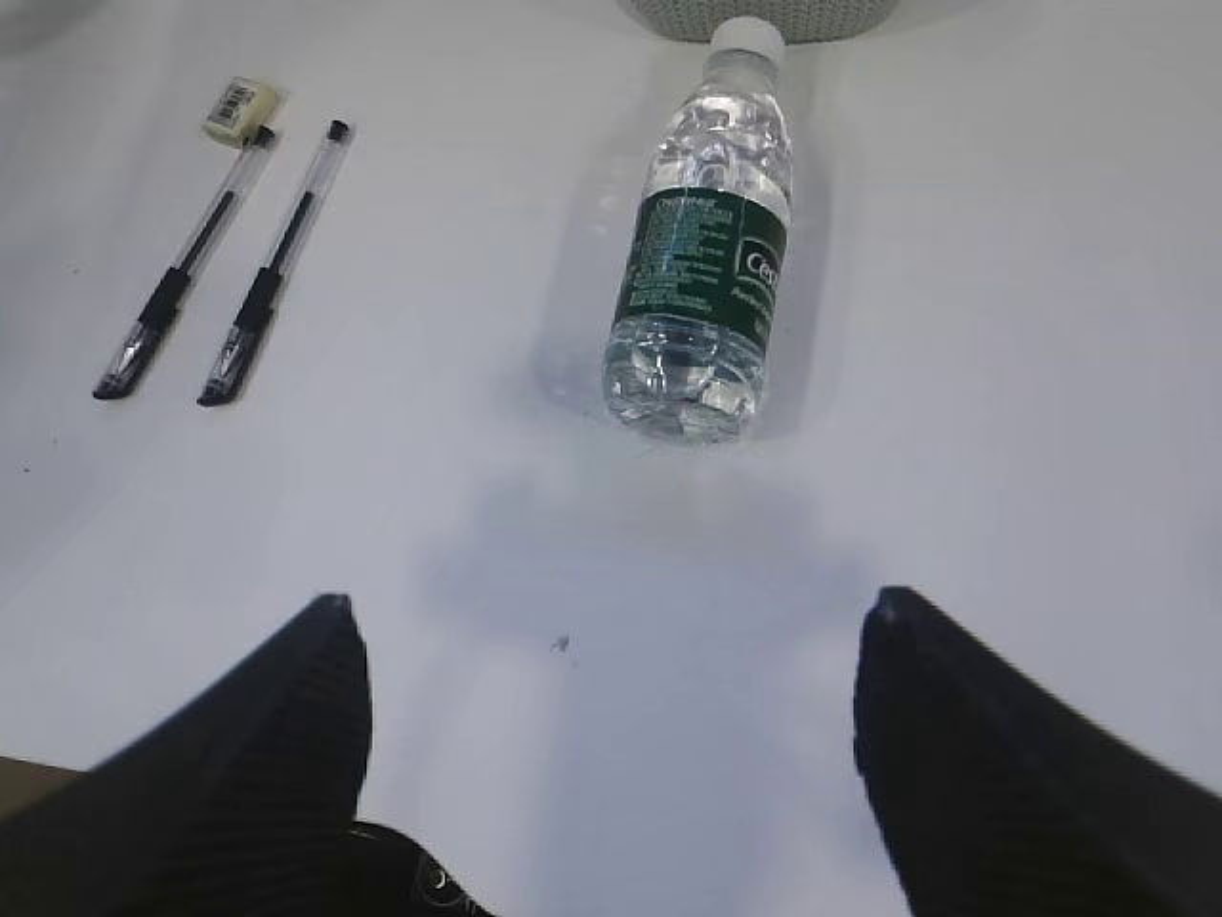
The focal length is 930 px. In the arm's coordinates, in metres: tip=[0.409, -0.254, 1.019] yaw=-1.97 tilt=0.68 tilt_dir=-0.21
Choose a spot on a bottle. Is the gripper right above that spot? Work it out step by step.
Bottle: pixel (697, 297)
Going straight down, the gripper lands at: (694, 642)
Gap right in the picture ≈ 0.008 m
Gap up in the picture ≈ 0.120 m
Picture right, in the arm's axes = (cos(yaw), sin(yaw)) = (cos(-1.97), sin(-1.97)) = (-0.389, -0.921)
Picture up, in the arm's axes = (-sin(yaw), cos(yaw)) = (0.921, -0.389)
Move = gap right × picture right + gap up × picture up = 0.008 × (-0.389, -0.921) + 0.120 × (0.921, -0.389) = (0.107, -0.054) m
New position = tip + move = (0.409, -0.254) + (0.107, -0.054) = (0.516, -0.308) m
Length of the move = √(0.107² + (-0.054)²) = 0.120 m
Lined up (within 0.02 m)? 0.120 ≥ 0.02, so no
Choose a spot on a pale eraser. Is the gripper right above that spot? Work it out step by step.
Pale eraser: pixel (243, 106)
Going straight down, the gripper lands at: (694, 642)
Gap right in the picture ≈ -0.211 m
Gap up in the picture ≈ 0.257 m
Picture right, in the arm's axes = (cos(yaw), sin(yaw)) = (cos(-1.97), sin(-1.97)) = (-0.389, -0.921)
Picture up, in the arm's axes = (-sin(yaw), cos(yaw)) = (0.921, -0.389)
Move = gap right × picture right + gap up × picture up = -0.211 × (-0.389, -0.921) + 0.257 × (0.921, -0.389) = (0.319, 0.094) m
New position = tip + move = (0.409, -0.254) + (0.319, 0.094) = (0.728, -0.160) m
Length of the move = √(0.319² + 0.094²) = 0.333 m
Lined up (within 0.02 m)? 0.333 ≥ 0.02, so no
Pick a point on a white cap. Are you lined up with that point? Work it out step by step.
White cap: pixel (745, 33)
Going straight down, the gripper lands at: (694, 642)
Gap right in the picture ≈ 0.031 m
Gap up in the picture ≈ 0.244 m
Picture right, in the arm's axes = (cos(yaw), sin(yaw)) = (cos(-1.97), sin(-1.97)) = (-0.389, -0.921)
Picture up, in the arm's axes = (-sin(yaw), cos(yaw)) = (0.921, -0.389)
Move = gap right × picture right + gap up × picture up = 0.031 × (-0.389, -0.921) + 0.244 × (0.921, -0.389) = (0.213, -0.123) m
New position = tip + move = (0.409, -0.254) + (0.213, -0.123) = (0.622, -0.377) m
Length of the move = √(0.213² + (-0.123)²) = 0.246 m
Lined up (within 0.02 m)? 0.246 ≥ 0.02, so no
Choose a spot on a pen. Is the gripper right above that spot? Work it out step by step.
Pen: pixel (239, 348)
Going straight down, the gripper lands at: (694, 642)
Gap right in the picture ≈ -0.198 m
Gap up in the picture ≈ 0.130 m
Picture right, in the arm's axes = (cos(yaw), sin(yaw)) = (cos(-1.97), sin(-1.97)) = (-0.389, -0.921)
Picture up, in the arm's axes = (-sin(yaw), cos(yaw)) = (0.921, -0.389)
Move = gap right × picture right + gap up × picture up = -0.198 × (-0.389, -0.921) + 0.130 × (0.921, -0.389) = (0.197, 0.132) m
New position = tip + move = (0.409, -0.254) + (0.197, 0.132) = (0.606, -0.122) m
Length of the move = √(0.197² + 0.132²) = 0.237 m
Lined up (within 0.02 m)? 0.237 ≥ 0.02, so no
